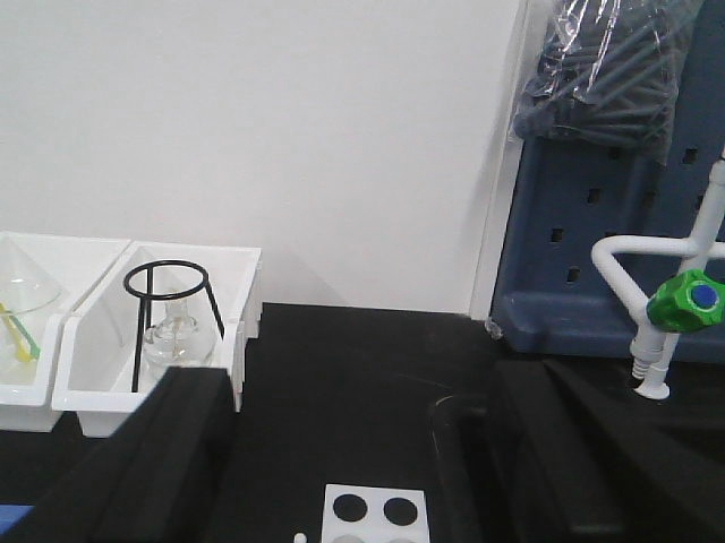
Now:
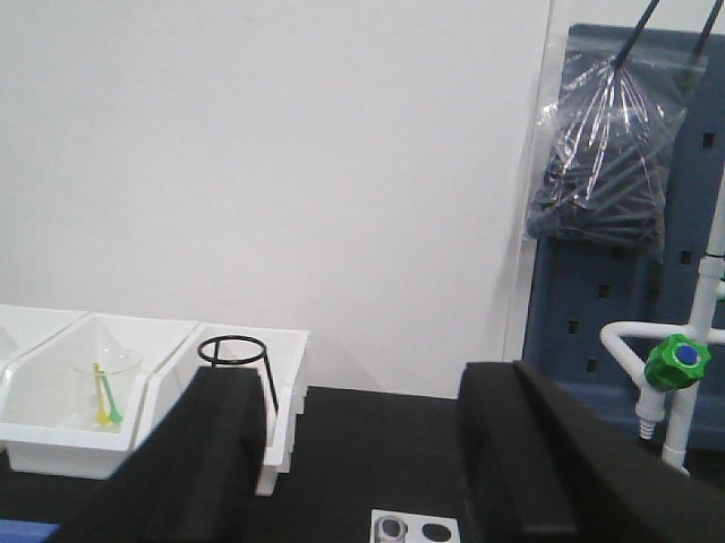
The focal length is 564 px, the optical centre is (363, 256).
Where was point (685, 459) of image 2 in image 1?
[667, 375]
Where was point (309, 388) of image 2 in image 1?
[263, 306]
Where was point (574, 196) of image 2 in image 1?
[574, 87]
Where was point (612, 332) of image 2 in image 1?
[604, 249]
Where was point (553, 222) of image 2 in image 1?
[546, 119]
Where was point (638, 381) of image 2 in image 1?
[636, 316]
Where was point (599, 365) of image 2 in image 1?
[582, 275]
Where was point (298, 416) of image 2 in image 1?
[250, 341]
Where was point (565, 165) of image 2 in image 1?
[565, 48]
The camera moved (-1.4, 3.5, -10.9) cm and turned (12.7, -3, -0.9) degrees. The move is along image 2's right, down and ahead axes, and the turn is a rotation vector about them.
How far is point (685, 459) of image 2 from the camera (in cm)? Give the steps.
In image 1: (667, 375)
Lens distortion: small
With the camera's turn undone = (667, 375) rotated by (-12.7, 3, 0.9) degrees = (729, 527)
Shift in y = 527 - 459 = 68 px
Pixels from centre = 527 - 256 = 271 px
Depth = (focal length * move down - pixels from centre * move ahead) / shift = (564 * 3.5 - 271 * (-10.9)) / 68 = (1974 - (-2953.9)) / 68 = 4927.9 / 68 = 72.5 cm
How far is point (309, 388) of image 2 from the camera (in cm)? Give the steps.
In image 1: (263, 306)
Lens distortion: small
With the camera's turn undone = (263, 306) rotated by (-12.7, 3, 0.9) degrees = (288, 434)
Shift in y = 434 - 388 = 46 px
Pixels from centre = 434 - 256 = 178 px
Depth = (focal length * move down - pixels from centre * move ahead) / shift = (564 * 3.5 - 178 * (-10.9)) / 46 = (1974 - (-1940.2)) / 46 = 3914.2 / 46 = 85.1 cm
